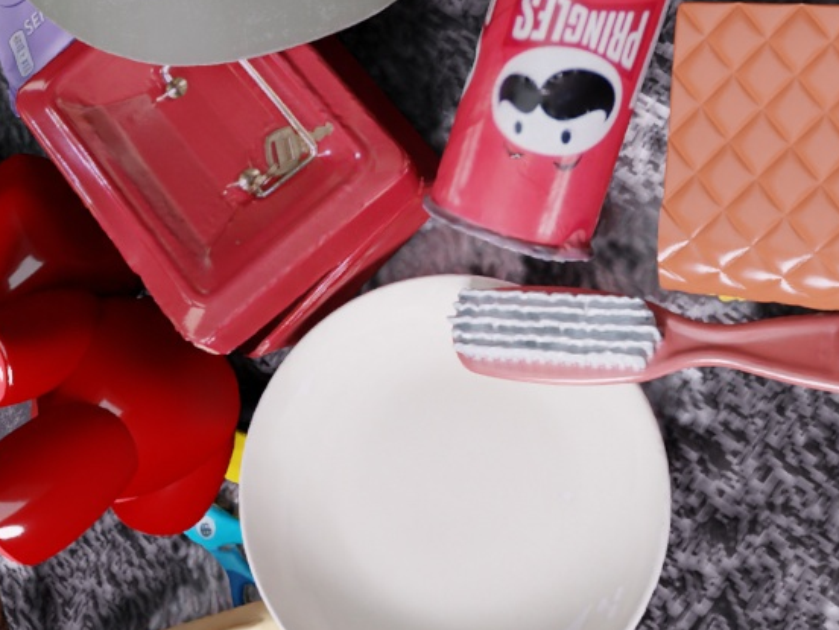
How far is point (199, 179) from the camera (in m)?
0.58
